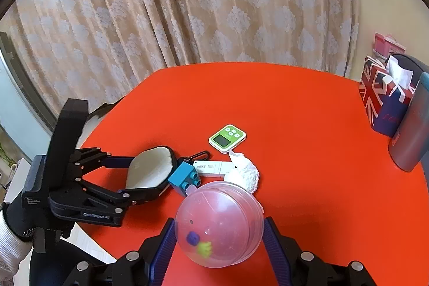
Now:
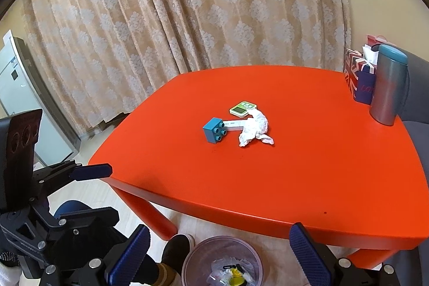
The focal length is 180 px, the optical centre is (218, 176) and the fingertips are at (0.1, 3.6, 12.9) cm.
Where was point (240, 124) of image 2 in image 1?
[221, 170]
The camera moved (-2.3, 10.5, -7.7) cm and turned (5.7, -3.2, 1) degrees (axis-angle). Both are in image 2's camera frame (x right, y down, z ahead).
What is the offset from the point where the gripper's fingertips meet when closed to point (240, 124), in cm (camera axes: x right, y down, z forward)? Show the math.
In image 1: (221, 170)
Lens distortion: small
Corrected for the turn = (221, 170) rotated by (-5.7, 3.2, -1) degrees = (231, 188)
Shift in y = 188 − 124 = 64 px
Pixels from centre = 188 − 176 = 12 px
Depth = (focal length × move down − pixels from centre × move ahead) ÷ shift = (180 × 10.5 − 12 × (-7.7)) ÷ 64 = (1890 − (-92.4)) ÷ 64 = 1982.4 ÷ 64 = 31.0 cm
Right of the camera ≈ 3.9 cm
Down from the camera ≈ -9.3 cm
From the fingertips = (right, down, depth) − fingertips = (3.9, -9.3, 31.0) − (0.1, 3.6, 12.9) = (3.8, -12.9, 18.1) cm
Between the fingers? no
